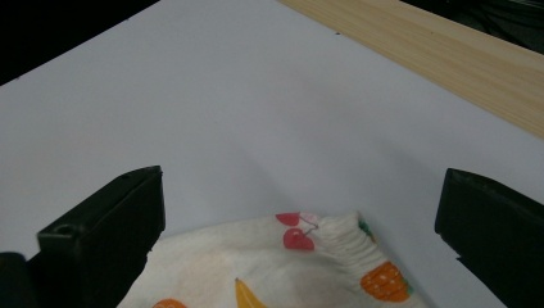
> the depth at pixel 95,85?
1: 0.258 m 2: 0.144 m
1
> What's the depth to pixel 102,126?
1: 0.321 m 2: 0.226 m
2
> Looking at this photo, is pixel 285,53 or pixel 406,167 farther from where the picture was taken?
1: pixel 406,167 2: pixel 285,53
2
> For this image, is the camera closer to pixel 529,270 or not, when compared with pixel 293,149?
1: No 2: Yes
2
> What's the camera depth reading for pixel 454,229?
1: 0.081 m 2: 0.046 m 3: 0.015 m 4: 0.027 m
1
